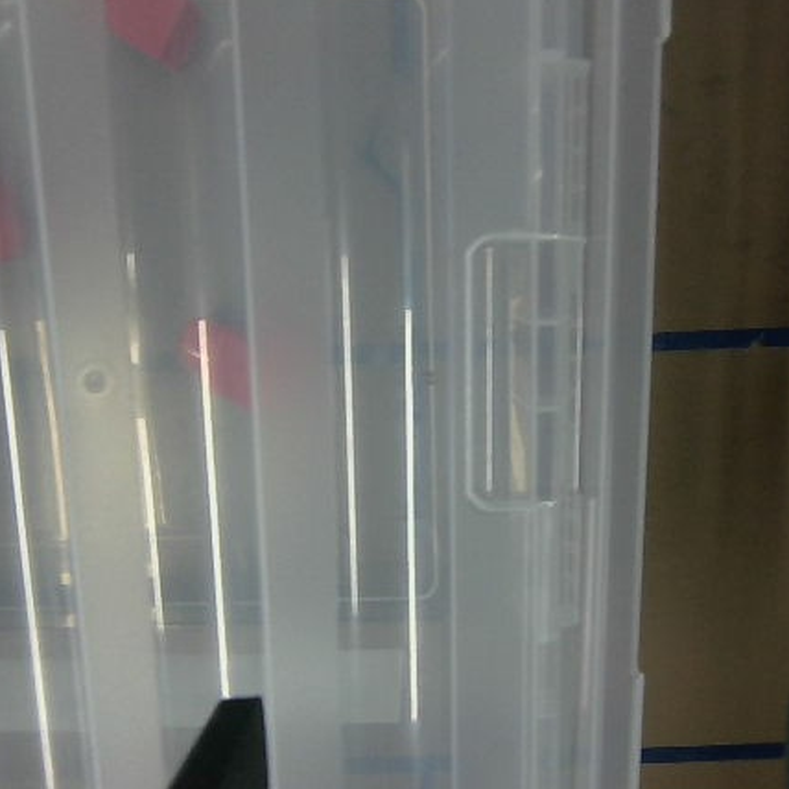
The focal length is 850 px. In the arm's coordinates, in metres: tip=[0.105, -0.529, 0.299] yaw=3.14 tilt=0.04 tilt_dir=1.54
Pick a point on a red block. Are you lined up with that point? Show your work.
Red block: at (152, 13)
Spot straight below the gripper: (482, 442)
Offset right in the image ≈ -0.108 m
Offset up in the image ≈ 0.171 m
Image right, in the arm's axes = (cos(yaw), sin(yaw)) = (cos(3.14), sin(3.14)) = (-1.000, 0.002)
Image up, in the arm's axes = (-sin(yaw), cos(yaw)) = (-0.002, -1.000)
Move = offset right * image right + offset up * image up = -0.108 * (-1.000, 0.002) + 0.171 * (-0.002, -1.000) = (0.108, -0.171) m
Goal = tip + move = (0.105, -0.529) + (0.108, -0.171) = (0.213, -0.700) m
Length of the move = sqrt(0.108^2 + (-0.171)^2) = 0.202 m
Lined up (within 0.02 m)? 0.202 >= 0.02, so no
